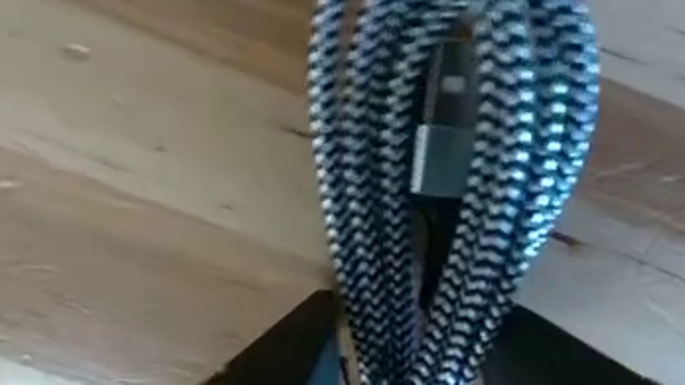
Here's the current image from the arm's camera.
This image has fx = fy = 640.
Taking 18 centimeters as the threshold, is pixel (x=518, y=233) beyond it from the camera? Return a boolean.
False

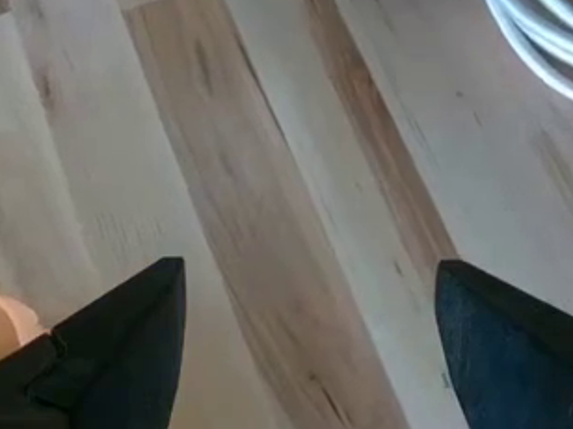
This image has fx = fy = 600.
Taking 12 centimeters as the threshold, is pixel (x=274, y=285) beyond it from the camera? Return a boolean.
True

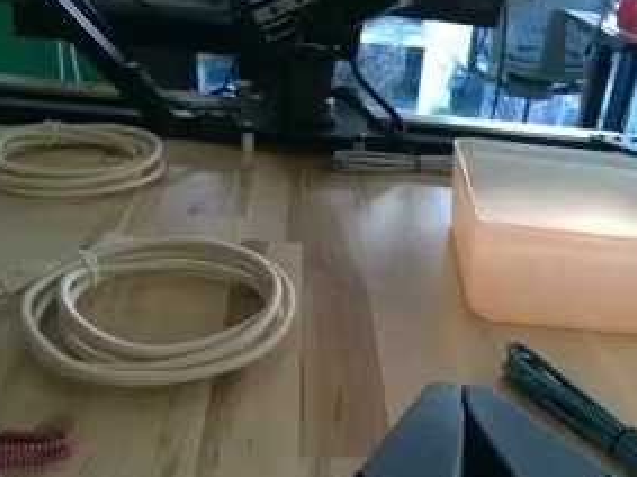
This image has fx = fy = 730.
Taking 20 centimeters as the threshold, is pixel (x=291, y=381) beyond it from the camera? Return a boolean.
True

